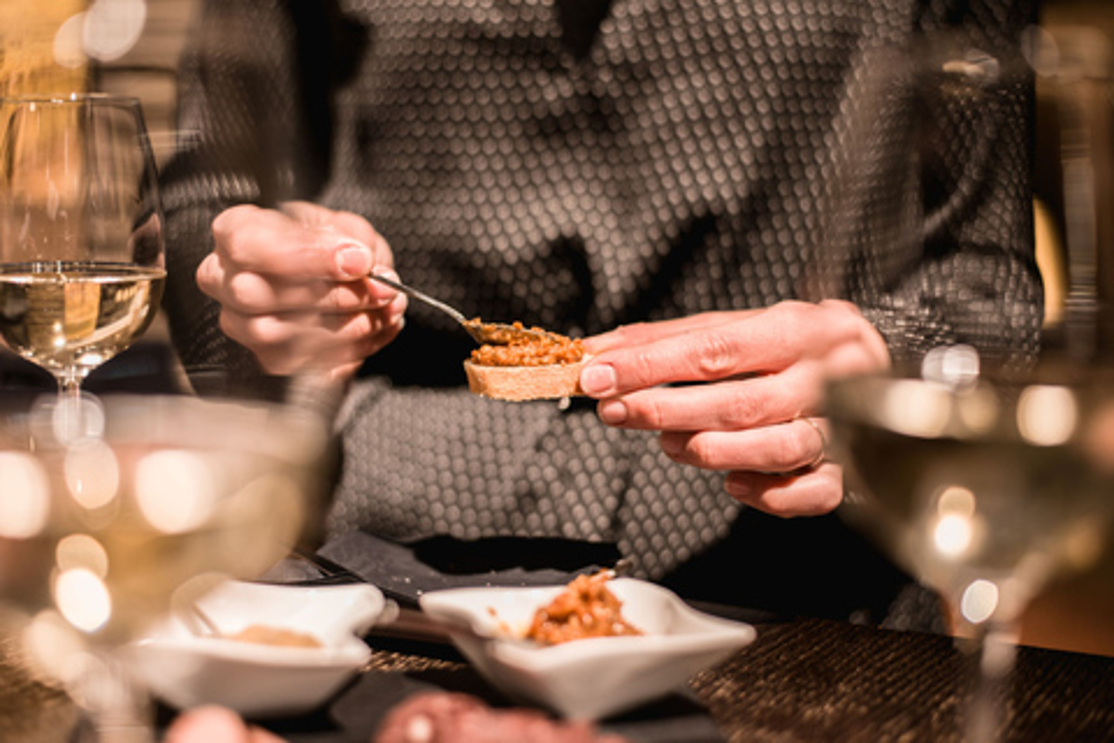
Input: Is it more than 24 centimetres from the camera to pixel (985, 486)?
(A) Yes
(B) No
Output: (A)
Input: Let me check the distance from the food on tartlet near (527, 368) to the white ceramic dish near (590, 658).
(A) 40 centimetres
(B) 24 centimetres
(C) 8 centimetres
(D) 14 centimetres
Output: (B)
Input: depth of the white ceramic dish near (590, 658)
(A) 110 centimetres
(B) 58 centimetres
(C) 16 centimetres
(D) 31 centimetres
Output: (B)
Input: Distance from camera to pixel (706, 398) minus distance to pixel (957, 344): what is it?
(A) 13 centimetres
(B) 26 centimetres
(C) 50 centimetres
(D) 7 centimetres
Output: (B)
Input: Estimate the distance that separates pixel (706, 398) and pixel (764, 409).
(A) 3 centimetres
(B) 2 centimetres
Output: (A)
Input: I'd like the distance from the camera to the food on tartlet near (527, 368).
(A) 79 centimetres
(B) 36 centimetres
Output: (A)
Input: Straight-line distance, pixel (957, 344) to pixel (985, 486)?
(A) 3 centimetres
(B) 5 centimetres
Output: (B)
